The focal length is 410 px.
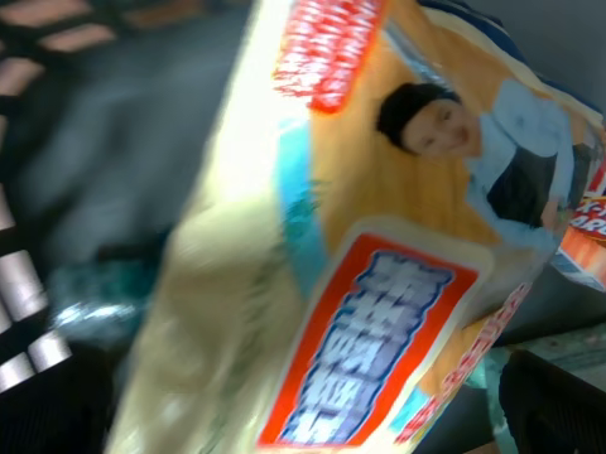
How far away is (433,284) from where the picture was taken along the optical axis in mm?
123

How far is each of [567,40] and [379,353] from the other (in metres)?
0.183

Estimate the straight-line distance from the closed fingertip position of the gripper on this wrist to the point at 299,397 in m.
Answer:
0.041

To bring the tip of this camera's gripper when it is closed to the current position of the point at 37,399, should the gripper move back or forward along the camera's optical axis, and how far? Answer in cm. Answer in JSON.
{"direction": "back", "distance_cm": 2.3}

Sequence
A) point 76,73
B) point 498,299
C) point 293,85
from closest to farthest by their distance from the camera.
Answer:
point 293,85 < point 498,299 < point 76,73

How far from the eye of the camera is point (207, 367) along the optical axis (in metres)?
0.114

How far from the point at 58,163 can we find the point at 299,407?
0.145 metres

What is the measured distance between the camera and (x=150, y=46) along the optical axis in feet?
0.577

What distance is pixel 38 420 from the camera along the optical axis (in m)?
0.072

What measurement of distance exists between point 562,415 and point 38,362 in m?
0.173

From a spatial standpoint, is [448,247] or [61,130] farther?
[61,130]

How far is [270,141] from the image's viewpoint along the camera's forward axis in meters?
0.092

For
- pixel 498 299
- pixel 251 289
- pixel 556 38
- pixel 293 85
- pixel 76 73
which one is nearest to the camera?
pixel 293 85

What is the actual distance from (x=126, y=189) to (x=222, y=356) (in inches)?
4.13

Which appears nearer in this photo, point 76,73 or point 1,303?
point 1,303

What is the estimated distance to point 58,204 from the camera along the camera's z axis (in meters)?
0.181

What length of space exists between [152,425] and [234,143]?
85 mm

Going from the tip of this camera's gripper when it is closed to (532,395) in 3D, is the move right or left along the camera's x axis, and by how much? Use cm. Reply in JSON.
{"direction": "right", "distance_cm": 4.6}

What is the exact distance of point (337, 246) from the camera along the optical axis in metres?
0.109

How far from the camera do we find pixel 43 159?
6.97 inches

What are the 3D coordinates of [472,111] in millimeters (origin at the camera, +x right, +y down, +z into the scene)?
(41, -28, 100)

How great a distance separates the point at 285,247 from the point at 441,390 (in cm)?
8.5

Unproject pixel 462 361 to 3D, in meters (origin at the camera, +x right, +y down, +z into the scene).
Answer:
(0.055, 0.046, 0.140)

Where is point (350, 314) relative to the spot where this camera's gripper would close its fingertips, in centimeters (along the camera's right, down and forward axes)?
(1.5, -0.8, 2.7)

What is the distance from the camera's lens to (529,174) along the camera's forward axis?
11.2 cm

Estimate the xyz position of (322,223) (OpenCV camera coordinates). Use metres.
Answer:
(0.005, -0.001, 0.104)

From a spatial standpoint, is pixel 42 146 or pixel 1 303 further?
pixel 42 146
